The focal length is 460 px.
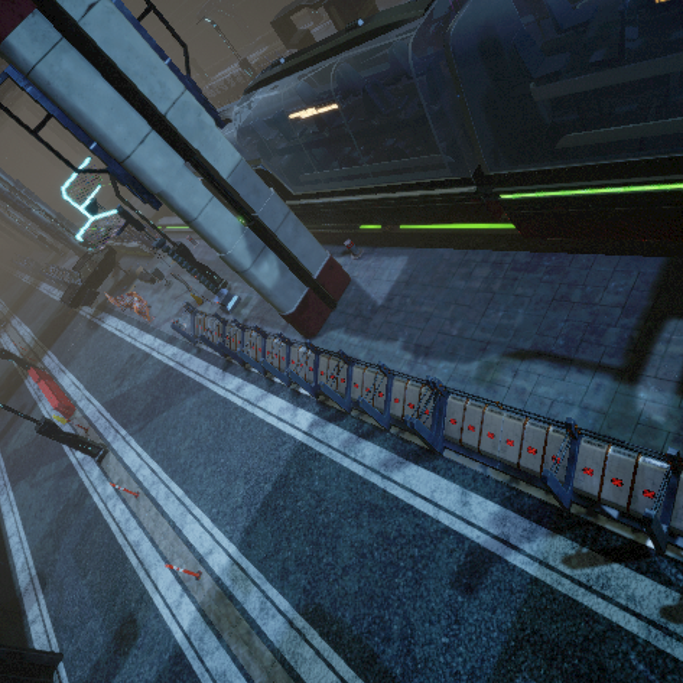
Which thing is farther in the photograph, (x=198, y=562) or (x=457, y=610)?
(x=198, y=562)

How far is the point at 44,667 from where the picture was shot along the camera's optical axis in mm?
11371

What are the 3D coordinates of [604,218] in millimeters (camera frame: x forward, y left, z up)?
(9067, -4916, 2335)

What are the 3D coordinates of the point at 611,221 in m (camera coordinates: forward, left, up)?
(9.06, -5.04, 2.28)

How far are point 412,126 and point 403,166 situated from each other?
127 cm

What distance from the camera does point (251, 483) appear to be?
11.4m

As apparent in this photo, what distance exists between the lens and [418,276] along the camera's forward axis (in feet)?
40.0

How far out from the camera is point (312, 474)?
34.5 ft

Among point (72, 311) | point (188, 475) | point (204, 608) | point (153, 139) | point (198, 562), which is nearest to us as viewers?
point (153, 139)

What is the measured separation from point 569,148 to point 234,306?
1152 centimetres

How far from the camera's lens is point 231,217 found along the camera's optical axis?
35.0ft

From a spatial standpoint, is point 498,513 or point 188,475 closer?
point 498,513

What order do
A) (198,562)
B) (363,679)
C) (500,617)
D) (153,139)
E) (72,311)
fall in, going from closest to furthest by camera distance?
(500,617)
(363,679)
(153,139)
(198,562)
(72,311)

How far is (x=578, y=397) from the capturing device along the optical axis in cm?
829

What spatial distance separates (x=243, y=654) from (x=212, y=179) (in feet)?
32.1

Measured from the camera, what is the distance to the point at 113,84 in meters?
8.45

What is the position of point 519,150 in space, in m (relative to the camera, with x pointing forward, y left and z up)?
(9.89, -3.67, 4.01)

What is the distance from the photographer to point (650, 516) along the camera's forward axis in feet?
18.9

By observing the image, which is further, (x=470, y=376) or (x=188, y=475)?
(x=188, y=475)

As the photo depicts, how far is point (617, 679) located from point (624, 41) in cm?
846

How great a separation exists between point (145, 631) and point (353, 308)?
9.45 m

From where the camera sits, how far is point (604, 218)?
907 cm

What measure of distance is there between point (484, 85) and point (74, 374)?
71.7ft
